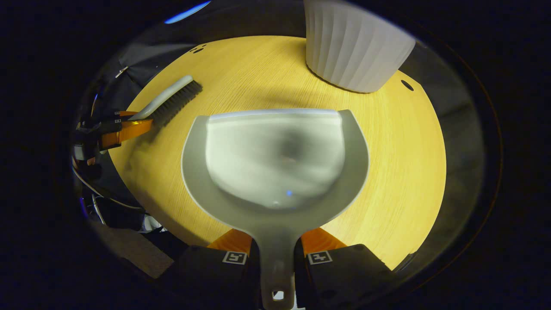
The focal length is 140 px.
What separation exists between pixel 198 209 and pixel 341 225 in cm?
20.1

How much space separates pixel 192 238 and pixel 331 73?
0.38m

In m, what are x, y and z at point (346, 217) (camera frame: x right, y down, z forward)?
(0.094, 0.089, 0.151)

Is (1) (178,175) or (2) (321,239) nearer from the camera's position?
(2) (321,239)

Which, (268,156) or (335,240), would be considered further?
(268,156)

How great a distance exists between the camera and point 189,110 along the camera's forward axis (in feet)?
0.69

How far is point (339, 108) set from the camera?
0.19 meters

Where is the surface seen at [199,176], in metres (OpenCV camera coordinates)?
(-0.089, 0.024, 0.140)

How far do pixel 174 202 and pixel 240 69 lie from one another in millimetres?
311

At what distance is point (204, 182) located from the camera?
0.14m

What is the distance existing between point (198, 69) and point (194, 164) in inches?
12.45

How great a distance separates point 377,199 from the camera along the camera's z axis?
15.0cm

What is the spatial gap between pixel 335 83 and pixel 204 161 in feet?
0.82

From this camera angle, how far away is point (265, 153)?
0.16 metres

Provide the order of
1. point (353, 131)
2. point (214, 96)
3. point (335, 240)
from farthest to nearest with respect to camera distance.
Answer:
point (214, 96), point (353, 131), point (335, 240)

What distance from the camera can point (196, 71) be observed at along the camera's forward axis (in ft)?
0.81

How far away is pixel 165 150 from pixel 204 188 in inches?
5.86

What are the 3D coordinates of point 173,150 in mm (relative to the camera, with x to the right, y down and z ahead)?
(-180, -17, 192)

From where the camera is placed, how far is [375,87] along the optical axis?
164 millimetres

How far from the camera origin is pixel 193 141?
0.485 feet

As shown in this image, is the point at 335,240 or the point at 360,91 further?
the point at 360,91

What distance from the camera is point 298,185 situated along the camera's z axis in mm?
152

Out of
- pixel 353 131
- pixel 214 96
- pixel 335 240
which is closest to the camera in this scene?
pixel 335 240
